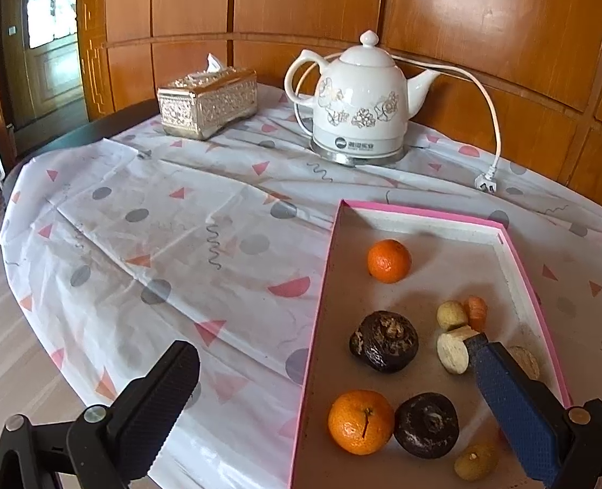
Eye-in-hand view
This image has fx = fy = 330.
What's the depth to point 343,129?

Somewhere near 450mm.

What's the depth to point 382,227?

Somewhere near 349mm.

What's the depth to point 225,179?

Somewhere near 419mm.

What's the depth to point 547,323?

Somewhere near 250mm.

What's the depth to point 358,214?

Somewhere near 348mm.

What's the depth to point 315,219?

Somewhere near 367mm.

